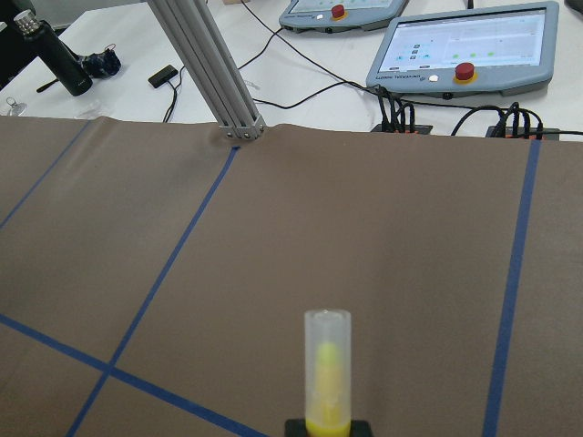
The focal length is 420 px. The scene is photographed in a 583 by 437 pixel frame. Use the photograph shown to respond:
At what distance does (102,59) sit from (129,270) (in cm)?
84.7

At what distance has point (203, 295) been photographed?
20.03 inches

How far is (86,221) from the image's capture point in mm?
669

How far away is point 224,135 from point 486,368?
49.6 cm

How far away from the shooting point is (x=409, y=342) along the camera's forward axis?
399 millimetres

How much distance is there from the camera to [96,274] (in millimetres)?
591

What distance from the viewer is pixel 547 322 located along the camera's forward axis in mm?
370

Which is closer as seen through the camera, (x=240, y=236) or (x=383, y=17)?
(x=240, y=236)

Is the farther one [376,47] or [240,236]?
[376,47]

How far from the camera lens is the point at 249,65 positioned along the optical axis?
1001 mm

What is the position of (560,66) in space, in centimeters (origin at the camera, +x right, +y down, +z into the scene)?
(43.4, -24.4, 67.6)

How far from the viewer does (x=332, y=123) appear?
77.8cm

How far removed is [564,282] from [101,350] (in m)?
0.508

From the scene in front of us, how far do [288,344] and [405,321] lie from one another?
12.2 centimetres

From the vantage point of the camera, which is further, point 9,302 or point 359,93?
point 359,93

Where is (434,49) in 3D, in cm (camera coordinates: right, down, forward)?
(26.0, -30.4, 76.3)

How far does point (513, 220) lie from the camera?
437mm

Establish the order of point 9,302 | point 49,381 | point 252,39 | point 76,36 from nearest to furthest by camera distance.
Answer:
point 49,381, point 9,302, point 252,39, point 76,36

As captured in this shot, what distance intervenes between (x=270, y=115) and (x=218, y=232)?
1.242ft

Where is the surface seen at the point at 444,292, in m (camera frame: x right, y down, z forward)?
(0.152, 0.075, 0.416)

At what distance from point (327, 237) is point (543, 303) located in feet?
0.747

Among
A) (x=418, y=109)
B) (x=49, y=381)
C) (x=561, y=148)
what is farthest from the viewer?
(x=418, y=109)

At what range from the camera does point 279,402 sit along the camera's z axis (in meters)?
0.405
